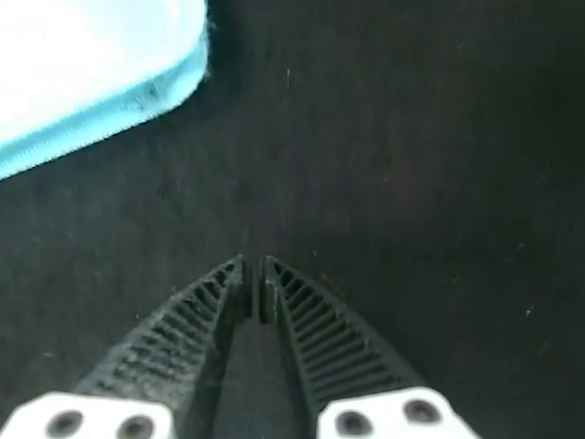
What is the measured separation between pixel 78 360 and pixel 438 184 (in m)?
0.147

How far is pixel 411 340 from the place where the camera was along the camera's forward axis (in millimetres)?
159

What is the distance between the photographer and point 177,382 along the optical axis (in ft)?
0.290

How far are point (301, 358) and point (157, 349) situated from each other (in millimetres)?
32

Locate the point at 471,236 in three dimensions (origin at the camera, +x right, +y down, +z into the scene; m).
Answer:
(0.066, 0.006, 0.161)

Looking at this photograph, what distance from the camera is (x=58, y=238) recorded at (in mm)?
161

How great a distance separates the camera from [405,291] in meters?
0.160

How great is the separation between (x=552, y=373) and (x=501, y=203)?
6.3 centimetres

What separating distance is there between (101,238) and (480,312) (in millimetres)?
142

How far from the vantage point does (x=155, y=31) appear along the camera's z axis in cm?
16.3

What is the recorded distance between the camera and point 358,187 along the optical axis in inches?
6.41

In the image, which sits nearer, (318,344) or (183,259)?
(318,344)

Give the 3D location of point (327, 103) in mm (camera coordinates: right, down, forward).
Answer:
(14, -44, 165)

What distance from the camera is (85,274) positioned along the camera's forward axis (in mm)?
160

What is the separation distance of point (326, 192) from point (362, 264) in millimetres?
30

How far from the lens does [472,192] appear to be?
6.40 inches

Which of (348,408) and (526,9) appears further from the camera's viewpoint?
(526,9)

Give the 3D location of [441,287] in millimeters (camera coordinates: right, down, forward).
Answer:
(54, 25, 160)

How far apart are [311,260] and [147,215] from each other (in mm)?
64

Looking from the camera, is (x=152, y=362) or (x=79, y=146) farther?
(x=79, y=146)

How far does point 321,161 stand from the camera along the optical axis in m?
0.164
